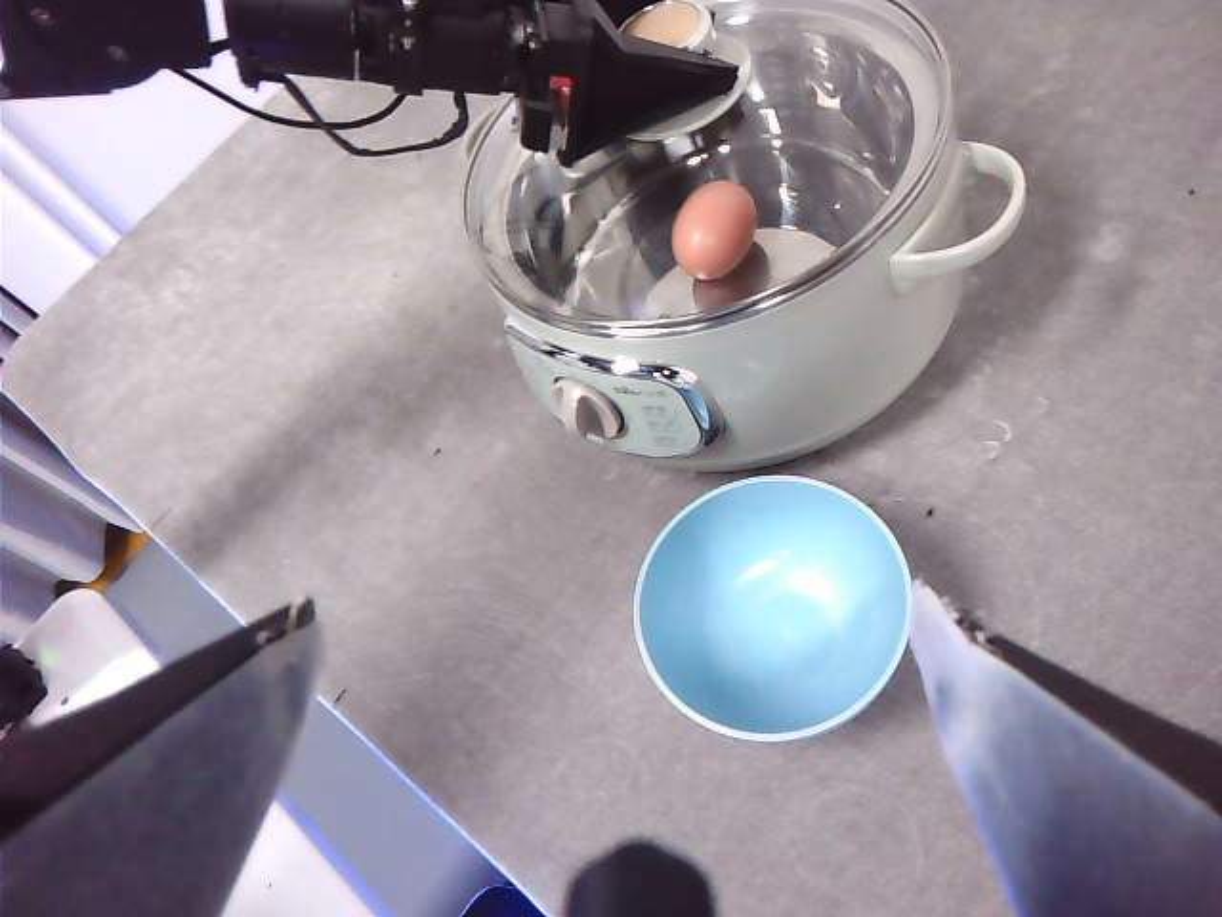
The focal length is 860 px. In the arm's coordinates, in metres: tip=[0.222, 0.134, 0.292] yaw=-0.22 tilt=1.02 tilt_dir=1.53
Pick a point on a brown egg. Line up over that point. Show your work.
Brown egg: at (711, 228)
Going straight down, the gripper lands at: (803, 910)
Error right in the image: about -0.005 m
Error up in the image: about 0.304 m
Image right, in the arm's axes = (cos(yaw), sin(yaw)) = (cos(-0.22), sin(-0.22)) = (0.976, -0.218)
Image up, in the arm's axes = (-sin(yaw), cos(yaw)) = (0.218, 0.976)
Move = error right * image right + error up * image up = -0.005 * (0.976, -0.218) + 0.304 * (0.218, 0.976) = (0.061, 0.298) m
Goal = tip + move = (0.222, 0.134) + (0.061, 0.298) = (0.283, 0.432) m
Distance to move = sqrt(0.061^2 + 0.298^2) = 0.304 m
Lined up before moving (within 0.02 m)? 0.304 >= 0.02, so no
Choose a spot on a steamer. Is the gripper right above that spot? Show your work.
Steamer: at (802, 383)
Going straight down, the gripper lands at: (803, 910)
Error right in the image: about 0.031 m
Error up in the image: about 0.200 m
Image right, in the arm's axes = (cos(yaw), sin(yaw)) = (cos(-0.22), sin(-0.22)) = (0.976, -0.218)
Image up, in the arm's axes = (-sin(yaw), cos(yaw)) = (0.218, 0.976)
Move = error right * image right + error up * image up = 0.031 * (0.976, -0.218) + 0.200 * (0.218, 0.976) = (0.074, 0.188) m
Goal = tip + move = (0.222, 0.134) + (0.074, 0.188) = (0.296, 0.322) m
Distance to move = sqrt(0.074^2 + 0.188^2) = 0.202 m
Lined up (within 0.02 m)? 0.202 >= 0.02, so no
